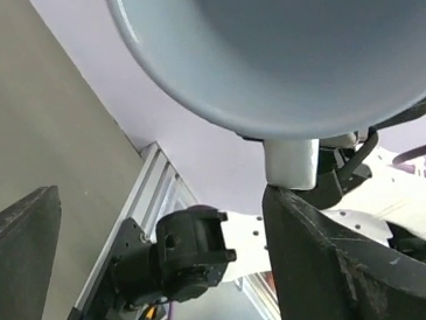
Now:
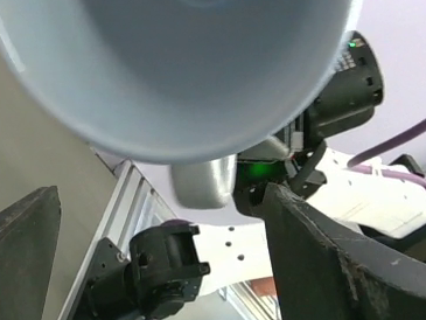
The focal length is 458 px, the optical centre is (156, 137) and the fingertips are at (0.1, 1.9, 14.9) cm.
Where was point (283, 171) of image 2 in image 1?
[333, 160]
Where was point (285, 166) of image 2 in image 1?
[334, 155]
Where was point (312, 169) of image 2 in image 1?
[359, 162]
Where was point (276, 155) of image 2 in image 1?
[343, 143]
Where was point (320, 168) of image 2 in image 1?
[366, 162]
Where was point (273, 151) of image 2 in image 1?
[345, 139]
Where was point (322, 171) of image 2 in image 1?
[368, 165]
